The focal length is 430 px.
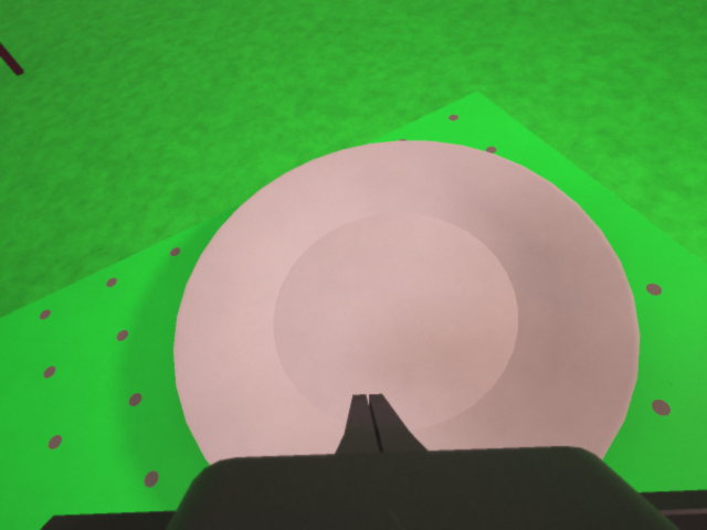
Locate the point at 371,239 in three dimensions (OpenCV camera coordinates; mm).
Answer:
(13, -18, 302)

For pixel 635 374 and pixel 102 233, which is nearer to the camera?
pixel 635 374

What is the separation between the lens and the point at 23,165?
1.890 metres

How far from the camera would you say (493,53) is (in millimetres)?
1825

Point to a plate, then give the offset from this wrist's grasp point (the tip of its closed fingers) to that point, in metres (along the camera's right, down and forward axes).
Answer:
(407,309), offset (0.028, -0.018, 0.123)

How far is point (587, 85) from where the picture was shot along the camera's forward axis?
63.85 inches

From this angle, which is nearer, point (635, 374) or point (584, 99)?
point (635, 374)

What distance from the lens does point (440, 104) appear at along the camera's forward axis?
1691mm

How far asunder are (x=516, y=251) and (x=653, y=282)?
0.260 ft

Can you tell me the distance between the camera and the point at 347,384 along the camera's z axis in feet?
0.808

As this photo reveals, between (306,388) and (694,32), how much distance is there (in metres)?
2.224

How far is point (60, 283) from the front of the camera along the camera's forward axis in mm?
1466

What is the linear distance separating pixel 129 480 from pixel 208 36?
2.531 m

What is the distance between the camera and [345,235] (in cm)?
30.8

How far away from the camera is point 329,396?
0.244m

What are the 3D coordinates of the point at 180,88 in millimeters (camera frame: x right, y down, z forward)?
(-817, -833, 2045)

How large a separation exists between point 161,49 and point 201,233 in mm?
2431
